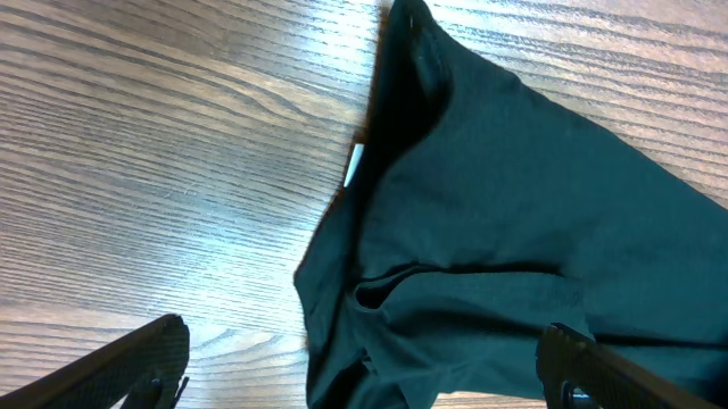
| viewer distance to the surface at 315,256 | 22.4 centimetres |
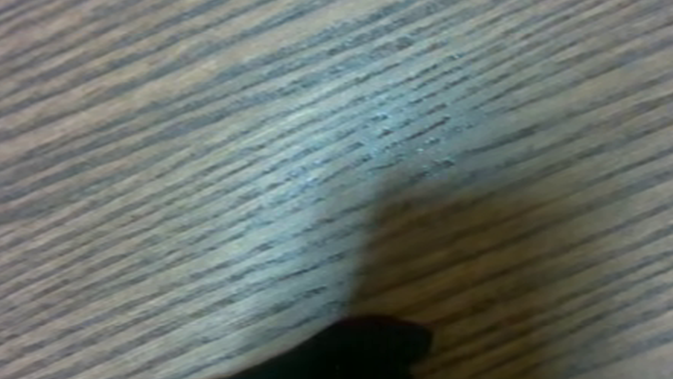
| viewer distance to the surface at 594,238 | 9.0 centimetres |
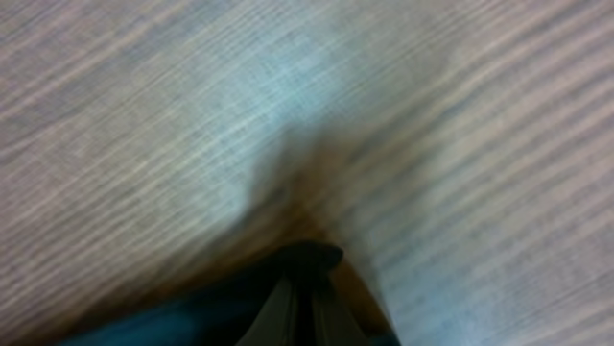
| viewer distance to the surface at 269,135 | 13.8 centimetres |
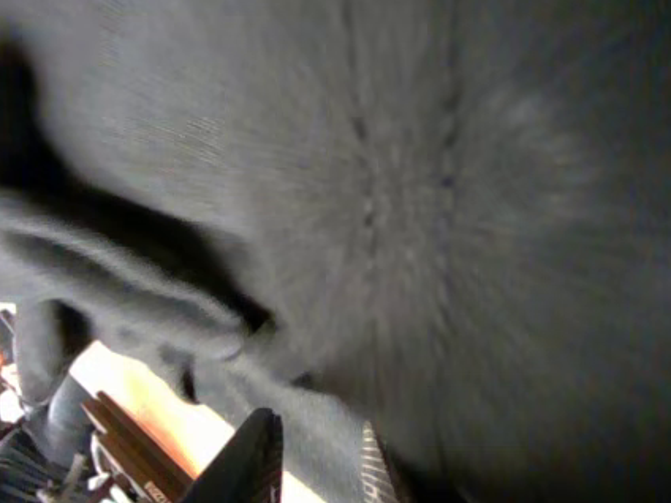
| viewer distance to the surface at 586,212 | 5.8 centimetres |
